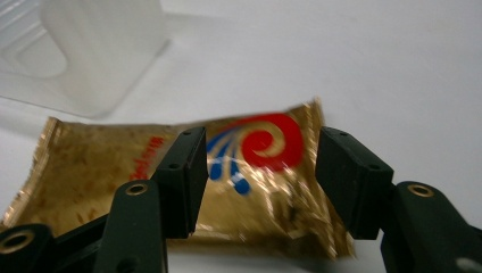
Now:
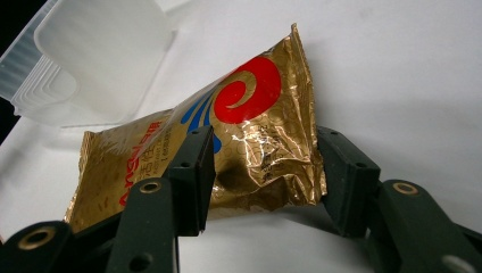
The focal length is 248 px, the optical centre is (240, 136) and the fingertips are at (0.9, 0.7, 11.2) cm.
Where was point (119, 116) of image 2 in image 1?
[93, 110]
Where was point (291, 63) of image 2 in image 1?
[311, 129]
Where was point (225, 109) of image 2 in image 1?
[253, 154]
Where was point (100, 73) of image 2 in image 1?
[91, 60]
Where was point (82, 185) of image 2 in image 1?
[42, 183]
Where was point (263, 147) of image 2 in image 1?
[289, 199]
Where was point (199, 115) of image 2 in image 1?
[223, 150]
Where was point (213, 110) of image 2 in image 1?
[240, 151]
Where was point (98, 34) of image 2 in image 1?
[103, 21]
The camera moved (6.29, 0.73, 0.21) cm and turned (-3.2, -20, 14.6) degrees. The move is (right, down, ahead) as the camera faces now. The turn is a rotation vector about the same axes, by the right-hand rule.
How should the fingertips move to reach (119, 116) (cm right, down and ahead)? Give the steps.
Match in image 1: (93, 110)
Lens distortion: small
With the camera's turn undone = (93, 110) rotated by (3.2, 20, -14.6) degrees = (189, 123)
Disparity in x = 189 - 119 = 70 px
Pixels from centre = 189 - 240 = -51 px
Depth = (focal length * move right - pixels from centre * move ahead) / disparity = (248 * 6.29 - (-51) * 0.21) / 70 = (1559.92 - (-10.71)) / 70 = 1570.63 / 70 = 22.4 cm
Right of the camera = (x - centre x) * depth / focal length = (119 - 240) * 22.4 / 248 = -10.9 cm
Down from the camera = (y - centre y) * depth / focal length = (116 - 136) * 22.4 / 248 = -1.8 cm
From the fingertips = (right, down, depth) - fingertips = (-10.9, -1.8, 22.4) - (0.9, 0.7, 11.2) = (-11.8, -2.5, 11.2) cm
Between the fingers? no
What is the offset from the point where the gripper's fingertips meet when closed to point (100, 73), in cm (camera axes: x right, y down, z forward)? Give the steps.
Match in image 1: (91, 60)
Lens distortion: small
With the camera's turn undone = (91, 60) rotated by (3.2, 20, -14.6) degrees = (176, 81)
Disparity in x = 176 - 100 = 76 px
Pixels from centre = 176 - 240 = -64 px
Depth = (focal length * move right - pixels from centre * move ahead) / disparity = (248 * 6.29 - (-64) * 0.21) / 76 = (1559.92 - (-13.44)) / 76 = 1573.36 / 76 = 20.7 cm
Right of the camera = (x - centre x) * depth / focal length = (100 - 240) * 20.7 / 248 = -11.7 cm
Down from the camera = (y - centre y) * depth / focal length = (73 - 136) * 20.7 / 248 = -5.3 cm
From the fingertips = (right, down, depth) - fingertips = (-11.7, -5.3, 20.7) - (0.9, 0.7, 11.2) = (-12.6, -6.0, 9.5) cm
Between the fingers? no
